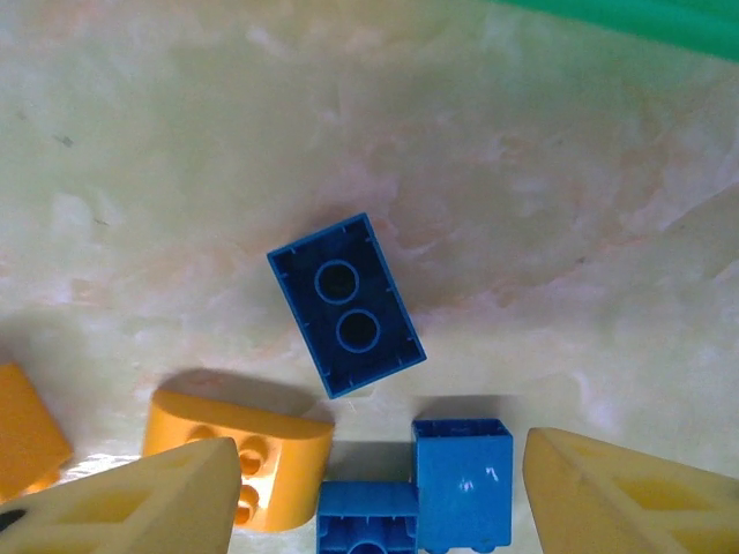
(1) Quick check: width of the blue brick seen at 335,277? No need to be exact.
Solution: About 30mm, judging by the image.
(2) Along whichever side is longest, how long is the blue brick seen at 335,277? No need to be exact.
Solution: It's 47mm long.
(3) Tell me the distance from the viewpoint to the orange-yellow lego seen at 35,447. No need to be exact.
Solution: It's 144mm away.
